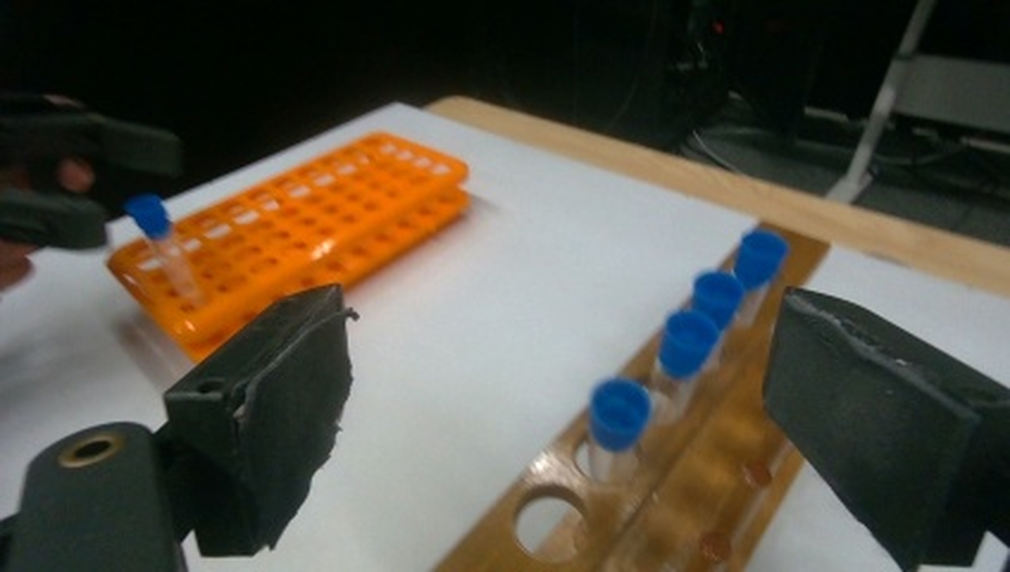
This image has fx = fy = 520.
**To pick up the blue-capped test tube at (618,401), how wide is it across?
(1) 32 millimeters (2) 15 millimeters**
(2) 15 millimeters

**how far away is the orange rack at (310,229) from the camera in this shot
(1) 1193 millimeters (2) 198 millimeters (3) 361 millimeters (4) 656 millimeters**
(3) 361 millimeters

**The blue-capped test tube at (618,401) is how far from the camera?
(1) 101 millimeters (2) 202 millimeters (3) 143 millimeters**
(3) 143 millimeters

